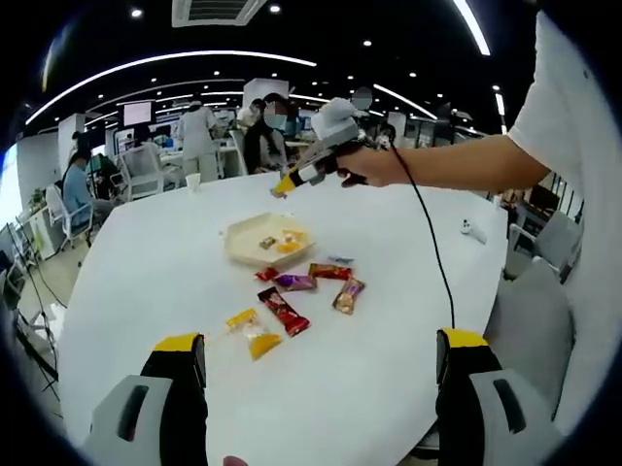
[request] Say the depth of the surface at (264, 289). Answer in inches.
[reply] 15.3 inches
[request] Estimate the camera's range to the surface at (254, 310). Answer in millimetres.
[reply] 339 millimetres
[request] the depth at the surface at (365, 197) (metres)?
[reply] 0.893 metres
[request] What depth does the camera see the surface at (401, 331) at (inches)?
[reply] 11.9 inches
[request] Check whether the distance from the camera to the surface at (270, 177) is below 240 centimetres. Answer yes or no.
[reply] yes
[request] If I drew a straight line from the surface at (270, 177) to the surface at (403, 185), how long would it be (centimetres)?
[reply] 82.4 centimetres
